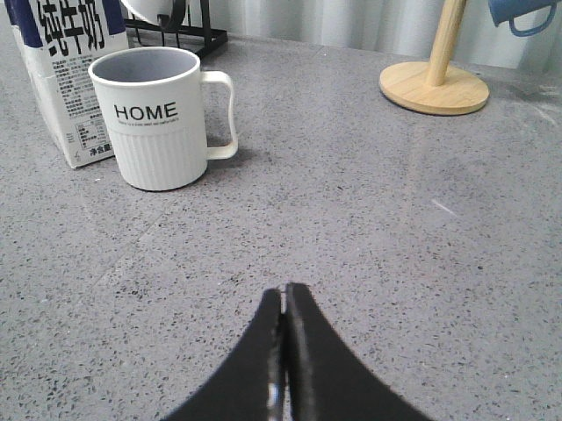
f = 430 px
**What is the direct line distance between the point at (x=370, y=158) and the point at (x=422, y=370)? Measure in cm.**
21.6 cm

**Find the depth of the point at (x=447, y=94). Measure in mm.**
485 mm

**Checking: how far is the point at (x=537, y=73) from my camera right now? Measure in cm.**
60.1 cm

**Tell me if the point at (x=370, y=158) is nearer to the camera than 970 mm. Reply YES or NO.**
YES

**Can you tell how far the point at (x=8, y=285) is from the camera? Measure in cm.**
27.8 cm

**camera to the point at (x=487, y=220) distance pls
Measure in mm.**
331 mm

